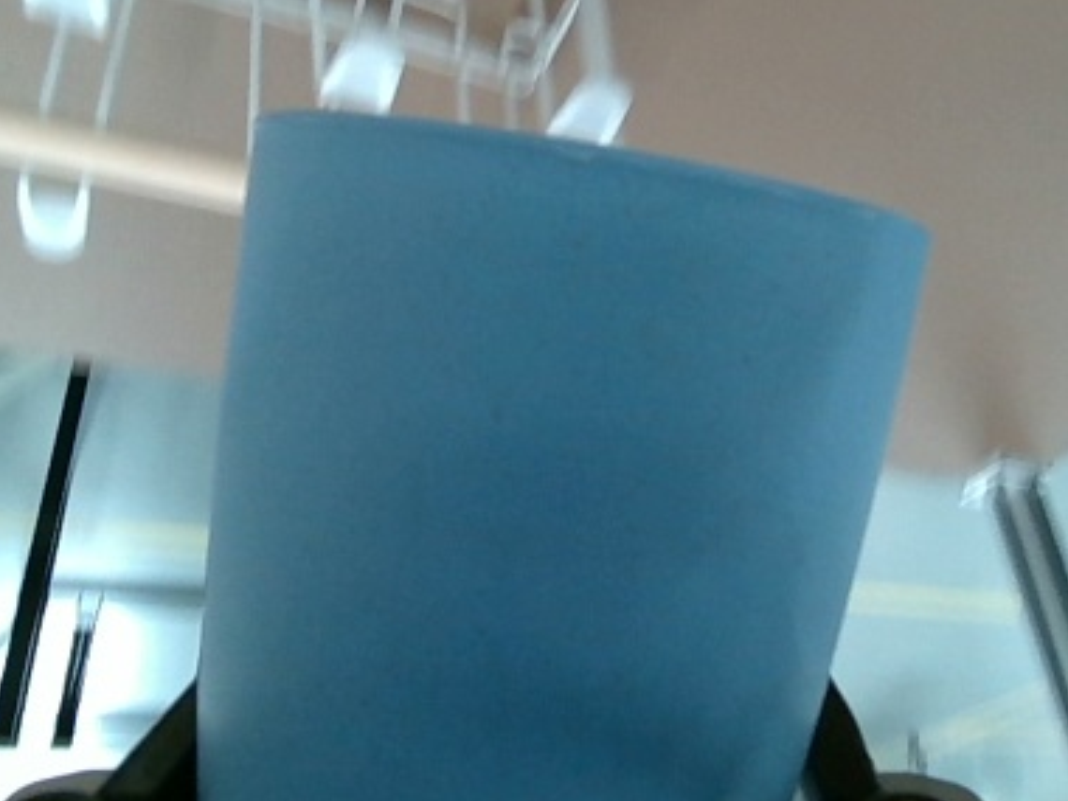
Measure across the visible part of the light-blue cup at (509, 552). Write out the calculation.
True size ≈ 6.4 cm
Opposite edges: (211, 516), (847, 593)
Size in pixels = √((847 − 211)² + (593 − 516)²) = 641 px
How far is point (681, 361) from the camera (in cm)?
9.1
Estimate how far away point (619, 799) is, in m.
0.10
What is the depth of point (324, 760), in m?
0.10
